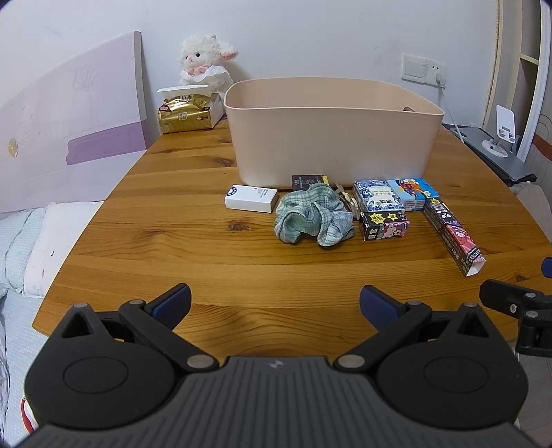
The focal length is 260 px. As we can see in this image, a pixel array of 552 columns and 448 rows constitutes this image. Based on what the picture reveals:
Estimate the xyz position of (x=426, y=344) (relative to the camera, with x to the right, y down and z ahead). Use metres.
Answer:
(0.043, 0.035, 0.060)

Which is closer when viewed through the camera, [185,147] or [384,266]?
[384,266]

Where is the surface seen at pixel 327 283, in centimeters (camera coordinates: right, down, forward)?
(4.7, 5.5, 23.4)

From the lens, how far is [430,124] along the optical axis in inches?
10.51

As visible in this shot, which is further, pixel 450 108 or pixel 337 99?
pixel 450 108

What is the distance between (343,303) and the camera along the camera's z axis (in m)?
0.216

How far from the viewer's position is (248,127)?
10.68 inches

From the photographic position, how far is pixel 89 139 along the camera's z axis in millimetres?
657

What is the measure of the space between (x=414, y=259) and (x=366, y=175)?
0.128 m

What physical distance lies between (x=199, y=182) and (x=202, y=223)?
100 millimetres

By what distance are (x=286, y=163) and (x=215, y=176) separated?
5.26 inches

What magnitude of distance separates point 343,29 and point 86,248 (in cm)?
78.7

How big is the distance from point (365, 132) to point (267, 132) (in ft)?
0.372

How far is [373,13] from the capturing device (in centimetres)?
51.4

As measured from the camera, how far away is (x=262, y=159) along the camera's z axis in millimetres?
301

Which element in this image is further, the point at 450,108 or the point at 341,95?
the point at 450,108

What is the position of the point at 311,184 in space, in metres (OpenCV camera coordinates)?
(0.040, -0.047, 0.300)

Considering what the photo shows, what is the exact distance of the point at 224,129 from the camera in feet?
1.759

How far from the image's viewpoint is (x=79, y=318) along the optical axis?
72mm

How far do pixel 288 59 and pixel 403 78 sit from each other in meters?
0.363

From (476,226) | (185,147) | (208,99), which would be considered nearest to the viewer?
(476,226)

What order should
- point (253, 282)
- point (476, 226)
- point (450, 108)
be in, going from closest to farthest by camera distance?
point (253, 282) → point (476, 226) → point (450, 108)

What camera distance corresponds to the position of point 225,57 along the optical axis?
0.555 m
